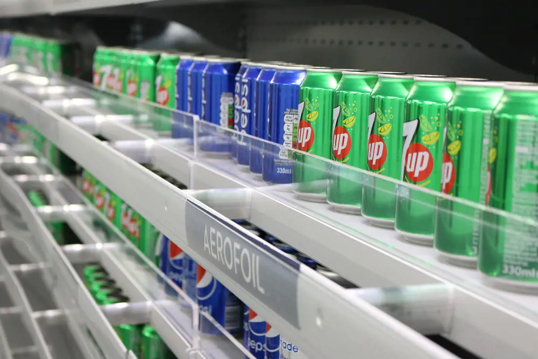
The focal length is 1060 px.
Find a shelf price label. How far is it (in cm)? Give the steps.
Pixel: (245, 261)
Endpoints: (185, 212), (297, 304)
Apparent span = sqrt((297 - 185)^2 + (304 - 212)^2) = 145 px
Real span ≈ 10.6 cm
Depth = focal length * real span / apparent span = 1060 * 10.6 / 145 = 77.5 cm
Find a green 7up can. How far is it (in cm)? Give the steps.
Pixel: (422, 156)
Endpoints: (412, 242), (431, 77)
Apparent span = sqrt((431 - 412)^2 + (242 - 77)^2) = 166 px
Real span ≈ 11.9 cm
Depth = focal length * real span / apparent span = 1060 * 11.9 / 166 = 76.0 cm
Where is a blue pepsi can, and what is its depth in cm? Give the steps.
Pixel: (282, 123)
Endpoints: (275, 183), (288, 66)
Apparent span = sqrt((288 - 275)^2 + (183 - 66)^2) = 118 px
Real span ≈ 10.7 cm
Depth = focal length * real span / apparent span = 1060 * 10.7 / 118 = 96.1 cm
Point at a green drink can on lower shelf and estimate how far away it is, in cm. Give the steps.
Pixel: (464, 170)
Endpoints: (454, 263), (475, 82)
Apparent span = sqrt((475 - 454)^2 + (263 - 82)^2) = 182 px
Real span ≈ 12.1 cm
Depth = focal length * real span / apparent span = 1060 * 12.1 / 182 = 70.5 cm
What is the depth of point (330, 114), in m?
0.892
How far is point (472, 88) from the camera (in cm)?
71.2
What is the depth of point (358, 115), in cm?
84.7
